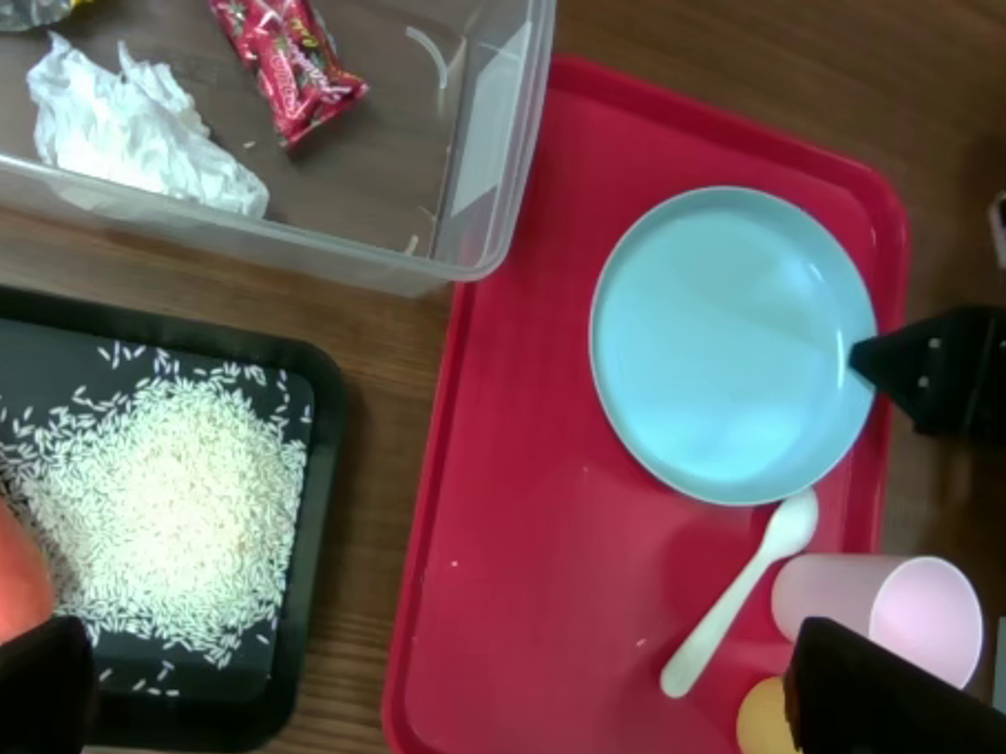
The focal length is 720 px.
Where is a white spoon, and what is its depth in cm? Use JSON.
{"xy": [792, 522], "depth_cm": 43.4}
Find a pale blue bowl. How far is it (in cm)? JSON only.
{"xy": [735, 310], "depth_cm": 44.0}
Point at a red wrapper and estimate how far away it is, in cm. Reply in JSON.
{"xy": [277, 34], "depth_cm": 35.0}
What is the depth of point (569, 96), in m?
0.423
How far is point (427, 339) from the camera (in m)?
0.391
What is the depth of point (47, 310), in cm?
33.1
